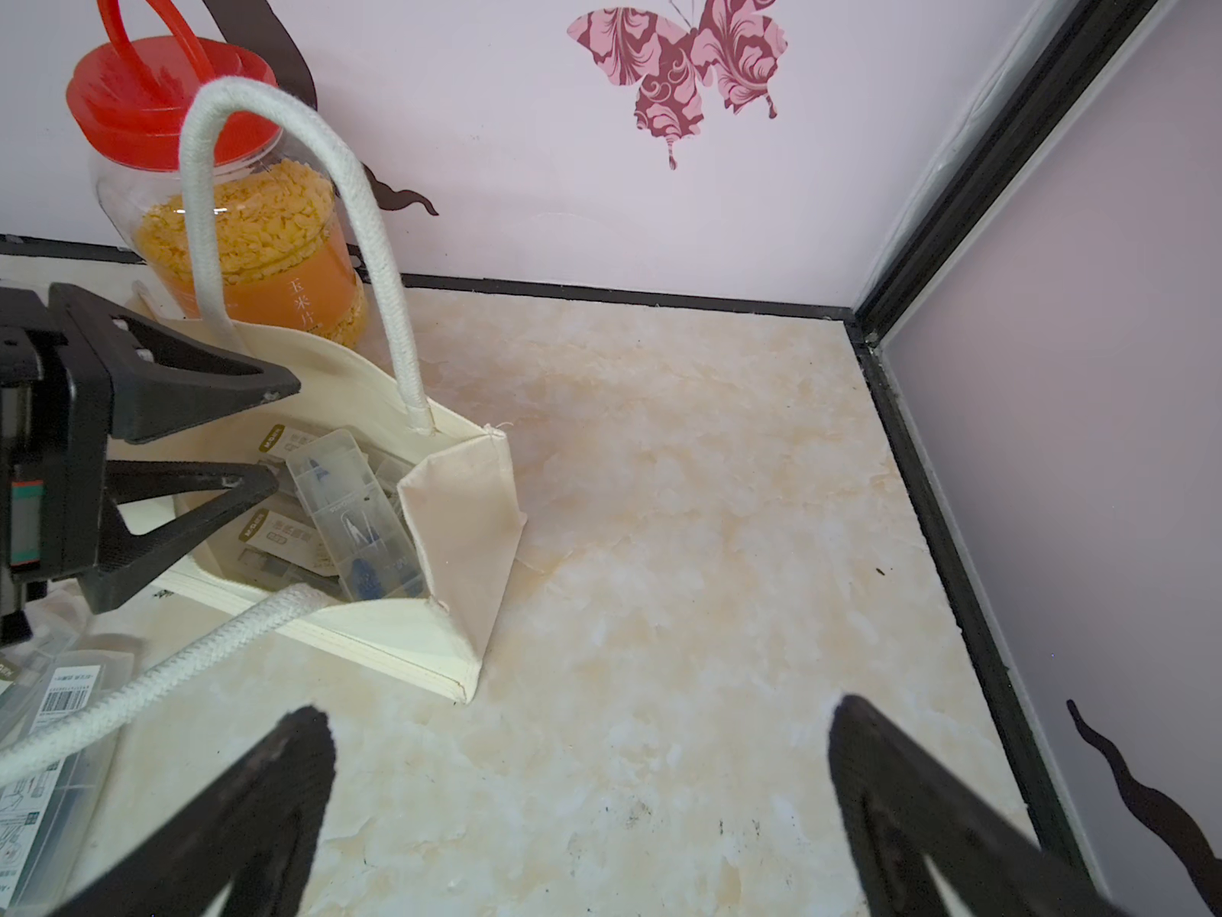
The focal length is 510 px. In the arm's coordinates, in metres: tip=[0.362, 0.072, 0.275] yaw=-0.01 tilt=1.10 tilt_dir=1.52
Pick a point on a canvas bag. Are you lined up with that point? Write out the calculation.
Canvas bag: at (418, 638)
Where the gripper would land if it went straight down: (542, 815)
Offset right in the picture ≈ -0.073 m
Offset up in the picture ≈ 0.067 m
Picture right, in the arm's axes = (cos(yaw), sin(yaw)) = (cos(-0.01), sin(-0.01)) = (1.000, -0.010)
Picture up, in the arm's axes = (-sin(yaw), cos(yaw)) = (0.010, 1.000)
Move = offset right * picture right + offset up * picture up = -0.073 * (1.000, -0.010) + 0.067 * (0.010, 1.000) = (-0.072, 0.068) m
New position = tip + move = (0.362, 0.072) + (-0.072, 0.068) = (0.290, 0.140) m
Length of the move = sqrt((-0.072)^2 + 0.068^2) = 0.099 m
Lined up (within 0.02 m)? 0.099 >= 0.02, so no
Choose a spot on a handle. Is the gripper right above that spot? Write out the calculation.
Handle: at (234, 93)
Where the gripper would land if it went straight down: (542, 815)
Offset right in the picture ≈ -0.135 m
Offset up in the picture ≈ 0.195 m
Picture right, in the arm's axes = (cos(yaw), sin(yaw)) = (cos(-0.01), sin(-0.01)) = (1.000, -0.010)
Picture up, in the arm's axes = (-sin(yaw), cos(yaw)) = (0.010, 1.000)
Move = offset right * picture right + offset up * picture up = -0.135 * (1.000, -0.010) + 0.195 * (0.010, 1.000) = (-0.133, 0.196) m
New position = tip + move = (0.362, 0.072) + (-0.133, 0.196) = (0.229, 0.268) m
Length of the move = sqrt((-0.133)^2 + 0.196^2) = 0.237 m
Lined up (within 0.02 m)? 0.237 >= 0.02, so no
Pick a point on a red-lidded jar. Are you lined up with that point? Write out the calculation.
Red-lidded jar: at (290, 281)
Where the gripper would land if it went straight down: (542, 815)
Offset right in the picture ≈ -0.201 m
Offset up in the picture ≈ 0.287 m
Picture right, in the arm's axes = (cos(yaw), sin(yaw)) = (cos(-0.01), sin(-0.01)) = (1.000, -0.010)
Picture up, in the arm's axes = (-sin(yaw), cos(yaw)) = (0.010, 1.000)
Move = offset right * picture right + offset up * picture up = -0.201 * (1.000, -0.010) + 0.287 * (0.010, 1.000) = (-0.198, 0.289) m
New position = tip + move = (0.362, 0.072) + (-0.198, 0.289) = (0.164, 0.361) m
Length of the move = sqrt((-0.198)^2 + 0.289^2) = 0.350 m
Lined up (within 0.02 m)? 0.350 >= 0.02, so no
